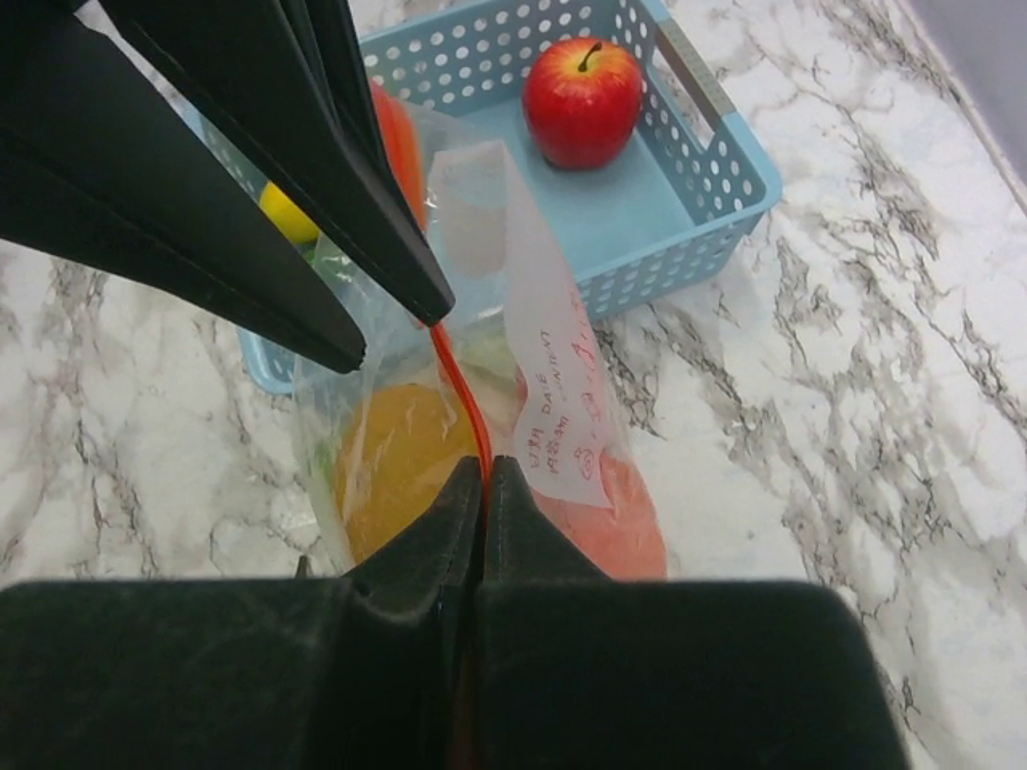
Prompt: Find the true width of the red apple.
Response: approximately 76 mm

